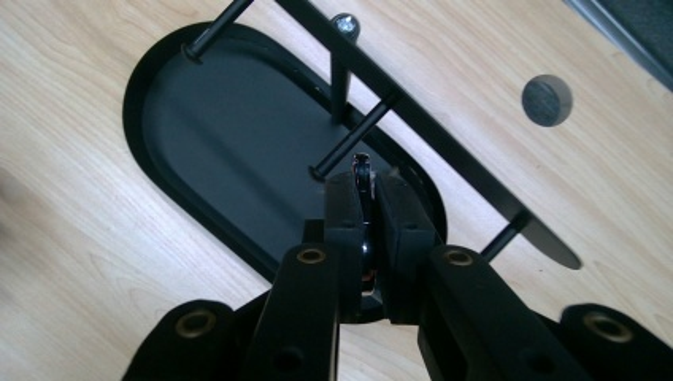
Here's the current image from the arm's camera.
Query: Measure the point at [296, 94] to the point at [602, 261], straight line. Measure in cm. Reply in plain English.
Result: It comes to 32.5 cm.
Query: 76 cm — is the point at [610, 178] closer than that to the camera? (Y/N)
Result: Y
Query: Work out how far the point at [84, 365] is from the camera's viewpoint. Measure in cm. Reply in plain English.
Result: It's 29.6 cm away.
